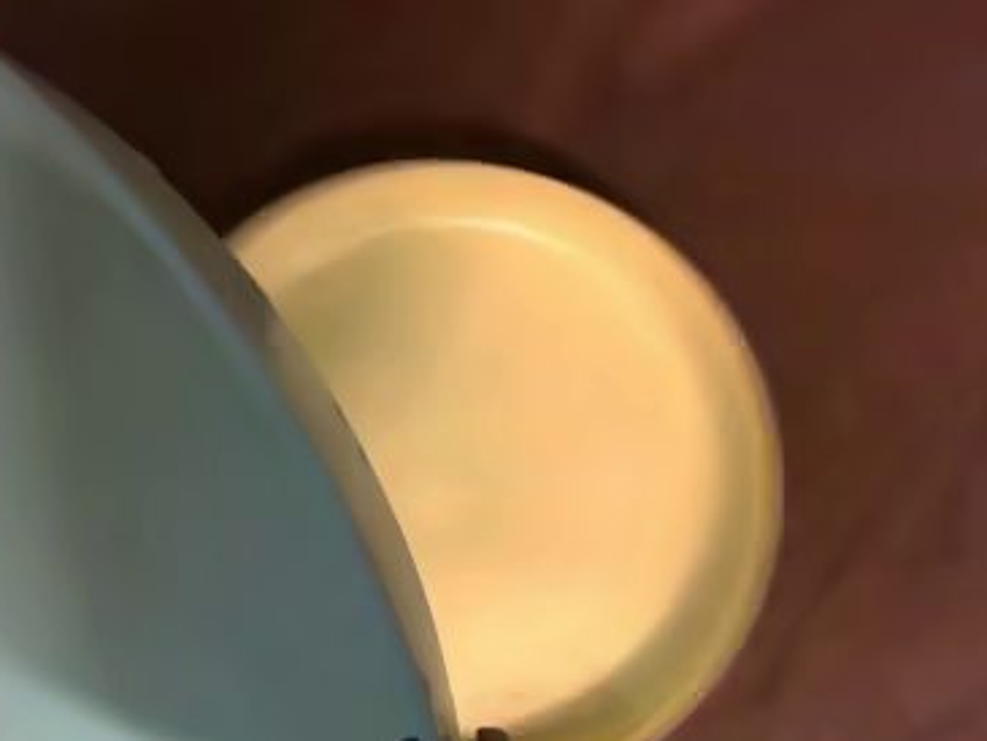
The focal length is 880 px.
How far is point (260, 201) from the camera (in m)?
0.272
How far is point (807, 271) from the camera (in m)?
0.273
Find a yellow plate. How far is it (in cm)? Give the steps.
Position in the image: (520, 336)
Edges: (425, 162), (686, 709)
Span in the image = sqrt((686 - 425)**2 + (709 - 162)**2) = 606 px
True span ~ 18.0 cm
Depth = focal length * true span / span in the image = 880 * 18.0 / 606 = 26.1 cm
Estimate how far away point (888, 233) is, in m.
0.274
